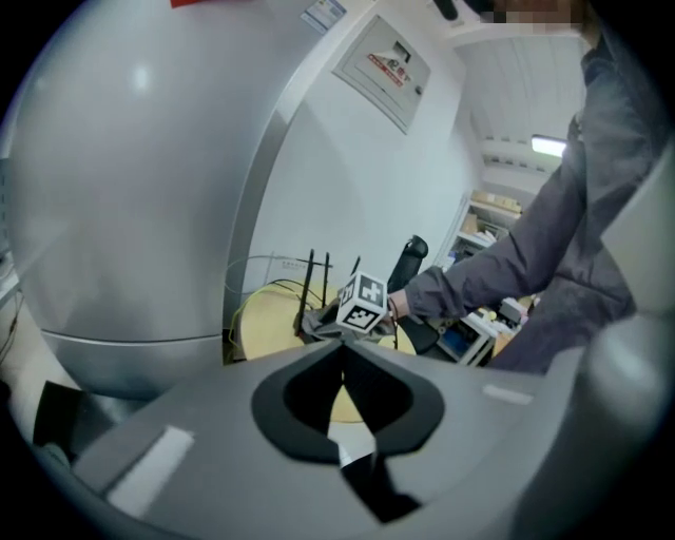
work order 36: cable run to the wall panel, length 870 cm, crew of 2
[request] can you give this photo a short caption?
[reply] a fisheye gripper view of a person in a dark jacket reaching toward a patterned cube near a white wall.
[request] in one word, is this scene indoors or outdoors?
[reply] indoors
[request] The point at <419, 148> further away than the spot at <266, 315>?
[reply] Yep.
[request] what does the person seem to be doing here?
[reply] they're reaching out to hold or place a cube with black and white marker patterns in front of the gripper.
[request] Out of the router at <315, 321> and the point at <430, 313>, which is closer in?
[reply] The point at <430, 313>, I think.
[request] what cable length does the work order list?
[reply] 870 cm
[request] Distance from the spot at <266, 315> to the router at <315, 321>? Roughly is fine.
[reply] Approximately 158 mm.
